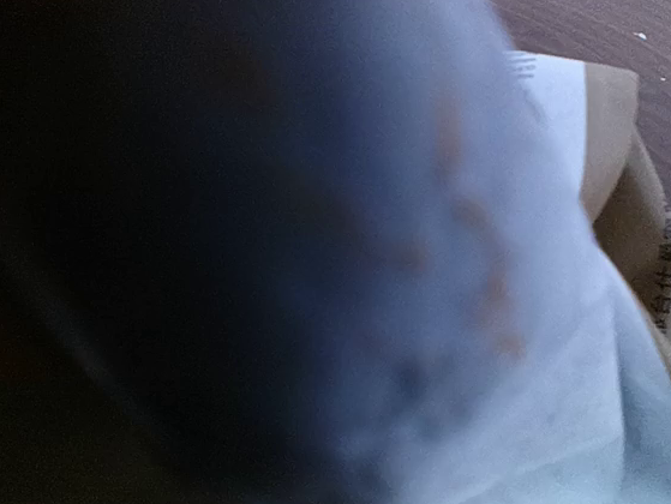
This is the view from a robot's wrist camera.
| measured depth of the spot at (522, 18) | 31.8 centimeters |
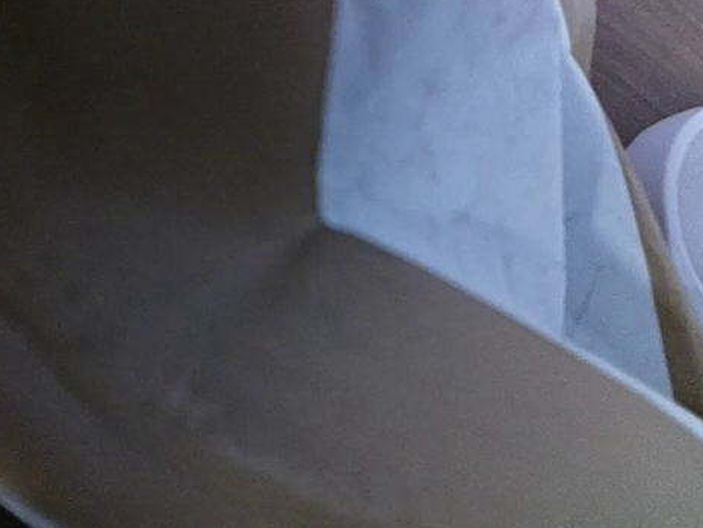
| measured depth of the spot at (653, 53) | 29.1 centimeters |
